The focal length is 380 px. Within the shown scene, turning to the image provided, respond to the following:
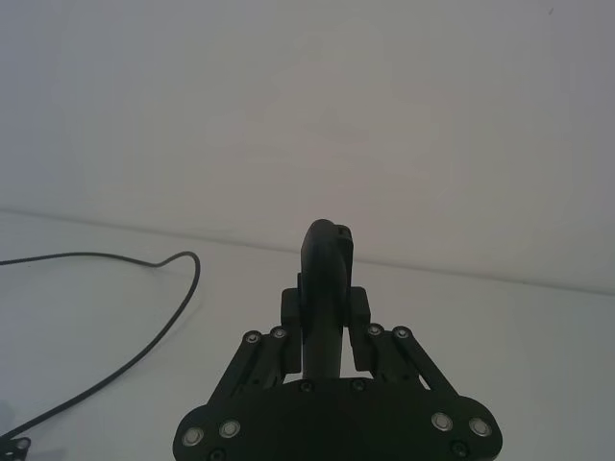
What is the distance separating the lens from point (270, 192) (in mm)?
495

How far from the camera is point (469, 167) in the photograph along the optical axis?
41.5cm

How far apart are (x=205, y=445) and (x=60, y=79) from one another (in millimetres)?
584

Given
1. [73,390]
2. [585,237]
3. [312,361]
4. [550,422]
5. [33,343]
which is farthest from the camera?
[585,237]

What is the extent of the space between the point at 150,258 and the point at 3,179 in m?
0.351

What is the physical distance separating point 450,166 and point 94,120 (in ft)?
1.563

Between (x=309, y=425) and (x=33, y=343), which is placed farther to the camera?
(x=33, y=343)

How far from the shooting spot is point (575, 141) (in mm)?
379

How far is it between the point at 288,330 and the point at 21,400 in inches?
10.40

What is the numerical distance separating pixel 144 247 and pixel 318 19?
0.363m

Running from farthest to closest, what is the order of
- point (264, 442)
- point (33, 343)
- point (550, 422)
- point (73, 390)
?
1. point (33, 343)
2. point (73, 390)
3. point (550, 422)
4. point (264, 442)

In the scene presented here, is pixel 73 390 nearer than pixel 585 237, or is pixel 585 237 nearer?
pixel 73 390

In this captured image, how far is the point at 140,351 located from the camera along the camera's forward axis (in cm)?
33.4

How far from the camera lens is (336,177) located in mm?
461

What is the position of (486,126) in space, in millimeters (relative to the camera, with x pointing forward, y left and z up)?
(393, -186, 109)

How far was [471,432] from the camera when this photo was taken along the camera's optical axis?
3.81 inches

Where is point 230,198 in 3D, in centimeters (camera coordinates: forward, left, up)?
(51.6, 10.8, 4.4)

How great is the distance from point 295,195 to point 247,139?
92 millimetres

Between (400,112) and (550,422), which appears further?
(400,112)

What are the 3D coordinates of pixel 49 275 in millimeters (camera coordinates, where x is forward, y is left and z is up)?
(447, 311, -54)

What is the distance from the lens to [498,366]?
1.036 ft

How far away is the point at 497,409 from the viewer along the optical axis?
0.278 meters

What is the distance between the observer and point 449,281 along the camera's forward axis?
0.433 m
